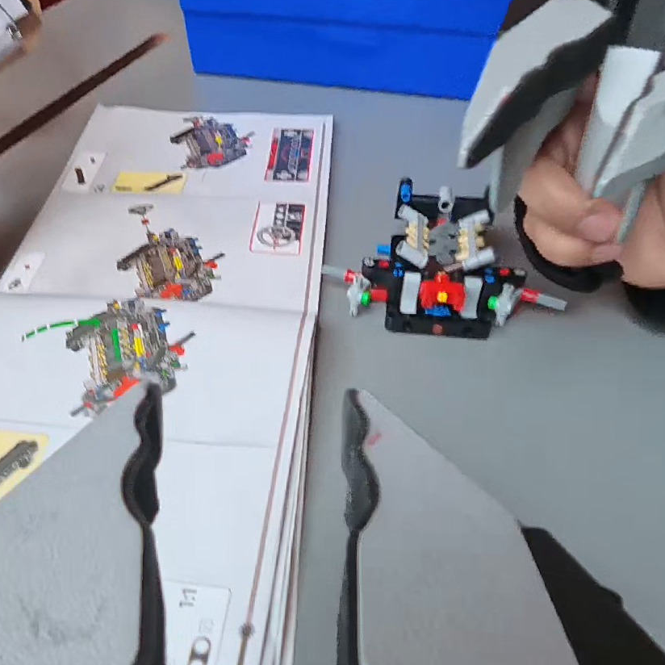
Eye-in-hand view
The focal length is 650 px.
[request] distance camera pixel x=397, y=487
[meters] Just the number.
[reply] 0.100
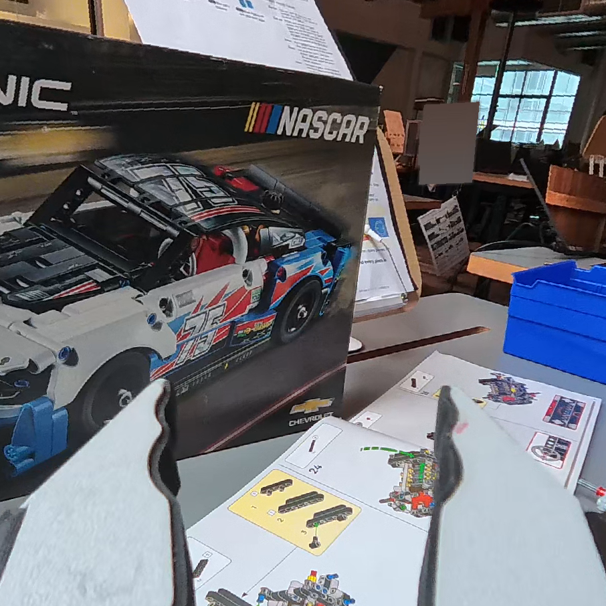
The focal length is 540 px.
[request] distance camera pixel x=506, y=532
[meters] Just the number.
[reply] 0.079
